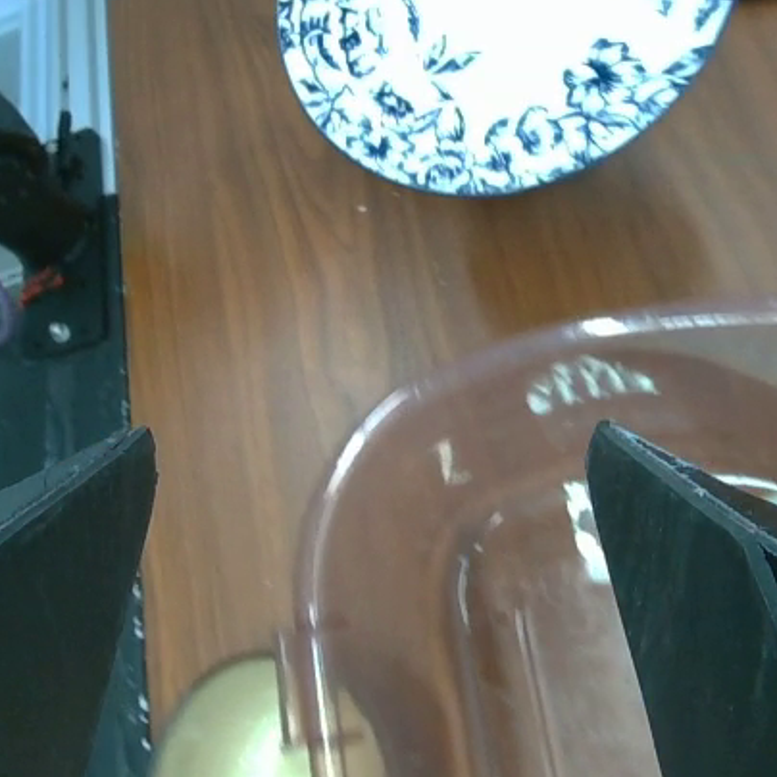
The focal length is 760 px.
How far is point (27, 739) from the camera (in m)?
0.095
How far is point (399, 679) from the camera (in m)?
0.403
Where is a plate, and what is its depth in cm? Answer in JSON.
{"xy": [483, 31], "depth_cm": 35.8}
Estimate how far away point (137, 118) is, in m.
0.637
